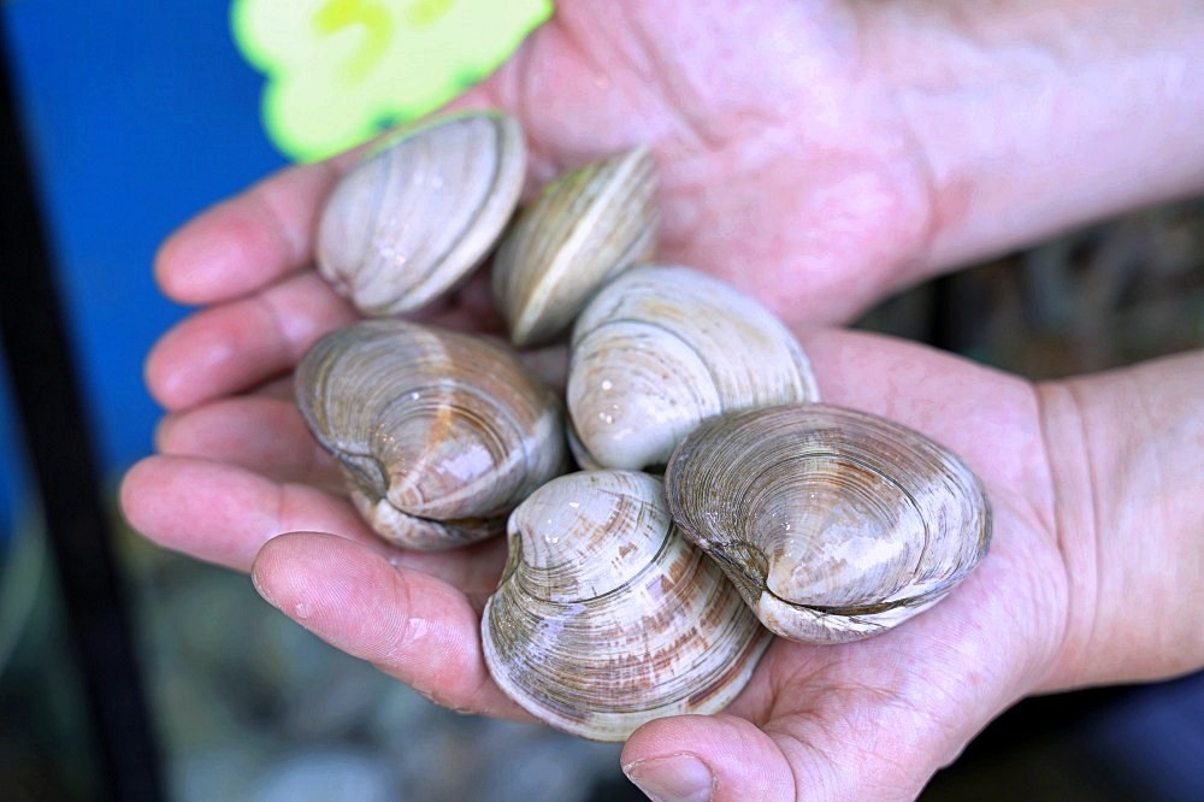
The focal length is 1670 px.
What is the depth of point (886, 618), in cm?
36.1
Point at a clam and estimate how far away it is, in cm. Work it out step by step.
Location: (828, 516)
Edge pixels: (665, 477), (985, 552)
Apparent size = sqrt((985 - 665)**2 + (552 - 477)**2) = 329 px
True size ~ 7.2 cm
Distance = focal length * true size / apparent size = 1670 * 7.2 / 329 = 36.5 cm
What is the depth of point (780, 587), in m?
0.353
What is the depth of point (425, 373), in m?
0.418
